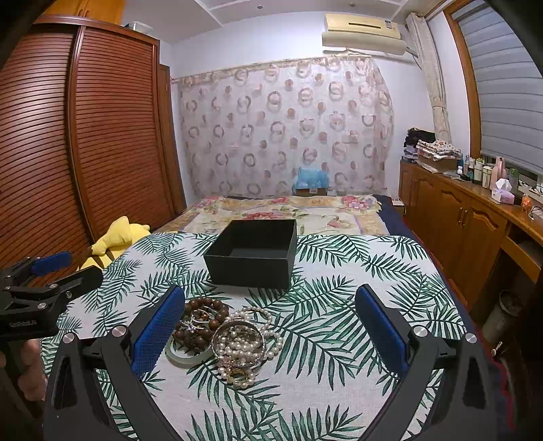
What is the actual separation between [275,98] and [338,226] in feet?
5.089

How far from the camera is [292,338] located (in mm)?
223

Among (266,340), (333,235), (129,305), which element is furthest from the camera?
(333,235)

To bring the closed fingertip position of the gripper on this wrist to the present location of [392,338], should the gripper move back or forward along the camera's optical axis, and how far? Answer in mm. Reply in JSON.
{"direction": "back", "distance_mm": 65}

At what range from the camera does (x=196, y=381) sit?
6.80 inches

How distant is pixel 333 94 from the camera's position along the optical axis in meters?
1.718

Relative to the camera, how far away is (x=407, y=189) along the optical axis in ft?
5.738

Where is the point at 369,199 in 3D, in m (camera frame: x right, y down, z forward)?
(0.712, -0.207, 1.374)

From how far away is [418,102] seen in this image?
1507mm

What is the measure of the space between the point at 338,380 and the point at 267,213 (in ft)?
4.054

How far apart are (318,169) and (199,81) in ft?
5.582

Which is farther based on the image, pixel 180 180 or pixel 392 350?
pixel 180 180

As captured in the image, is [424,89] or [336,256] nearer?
[336,256]

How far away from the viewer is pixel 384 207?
49.36 inches

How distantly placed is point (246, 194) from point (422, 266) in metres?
2.158

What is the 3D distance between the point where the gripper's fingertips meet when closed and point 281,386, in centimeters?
12.9

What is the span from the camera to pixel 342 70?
1.575 metres

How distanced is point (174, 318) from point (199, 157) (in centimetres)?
243.5

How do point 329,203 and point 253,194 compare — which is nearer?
point 329,203

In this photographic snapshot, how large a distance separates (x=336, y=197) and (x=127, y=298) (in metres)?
1.431

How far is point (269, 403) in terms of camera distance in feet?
0.492

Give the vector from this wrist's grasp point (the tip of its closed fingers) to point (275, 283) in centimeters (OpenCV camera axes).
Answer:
(0.6, 4.3, 17.0)

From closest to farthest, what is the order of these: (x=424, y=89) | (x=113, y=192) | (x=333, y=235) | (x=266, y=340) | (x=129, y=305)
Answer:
(x=266, y=340) < (x=129, y=305) < (x=333, y=235) < (x=113, y=192) < (x=424, y=89)

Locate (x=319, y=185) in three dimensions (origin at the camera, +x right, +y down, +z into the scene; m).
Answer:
(0.497, -0.438, 2.041)

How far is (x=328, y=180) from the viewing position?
2.039 metres

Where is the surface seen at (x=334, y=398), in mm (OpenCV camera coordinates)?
(62, 165, 146)

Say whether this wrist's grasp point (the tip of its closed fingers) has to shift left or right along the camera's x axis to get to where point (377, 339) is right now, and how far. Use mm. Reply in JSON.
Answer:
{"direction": "right", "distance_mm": 47}
